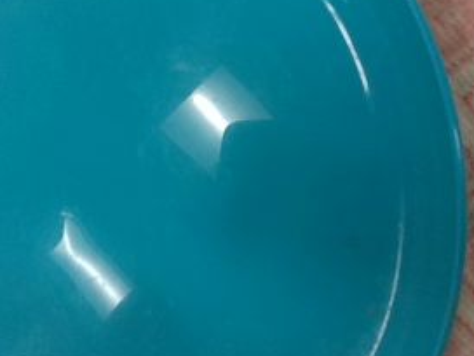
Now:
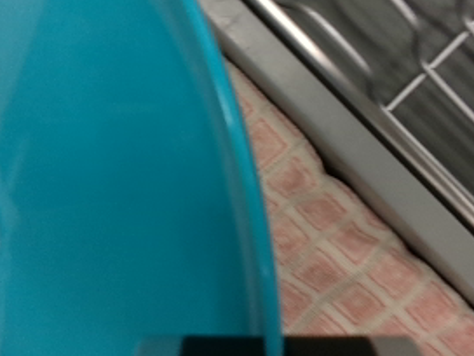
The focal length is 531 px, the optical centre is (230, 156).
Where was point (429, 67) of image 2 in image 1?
out of view
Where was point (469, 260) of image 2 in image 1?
out of view
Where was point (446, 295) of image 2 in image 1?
out of view
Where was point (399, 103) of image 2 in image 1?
out of view
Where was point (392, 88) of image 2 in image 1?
out of view
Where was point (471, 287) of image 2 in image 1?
out of view
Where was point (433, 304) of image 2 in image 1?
out of view
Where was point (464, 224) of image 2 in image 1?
out of view
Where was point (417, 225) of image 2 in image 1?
out of view
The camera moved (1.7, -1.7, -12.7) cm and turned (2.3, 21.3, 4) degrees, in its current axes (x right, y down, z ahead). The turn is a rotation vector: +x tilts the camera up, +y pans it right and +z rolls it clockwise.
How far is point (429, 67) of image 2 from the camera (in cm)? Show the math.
In image 1: out of view, so can't triangulate
Depth by eye ≈ 29.1 cm
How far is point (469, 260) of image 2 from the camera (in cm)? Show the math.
In image 1: out of view, so can't triangulate
Depth by eye ≈ 21.6 cm
